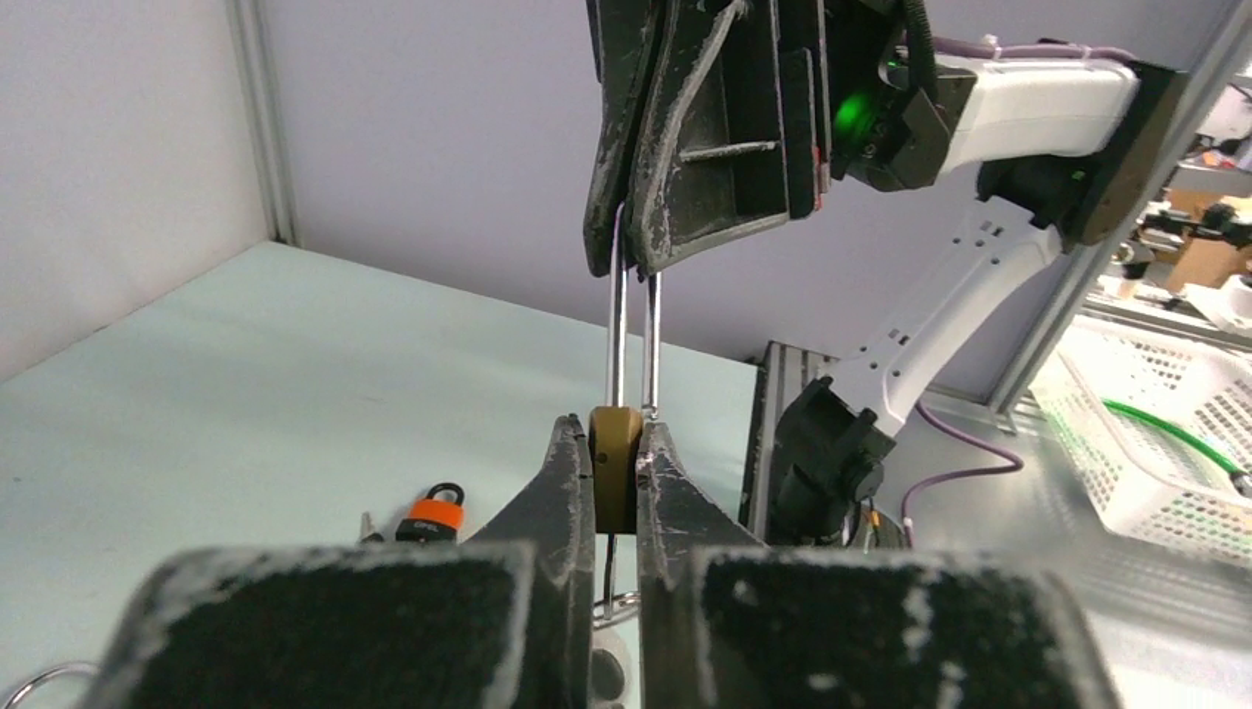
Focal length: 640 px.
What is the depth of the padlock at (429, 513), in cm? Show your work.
Actual span ~ 4.2 cm
Edges: (409, 513), (462, 513)
Apparent span = 462 - 409 = 53 px
Depth = focal length * actual span / apparent span = 640 * 4.2 / 53 = 50.7 cm
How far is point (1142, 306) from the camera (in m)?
1.103
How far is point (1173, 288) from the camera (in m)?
1.159
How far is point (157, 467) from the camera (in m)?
0.547
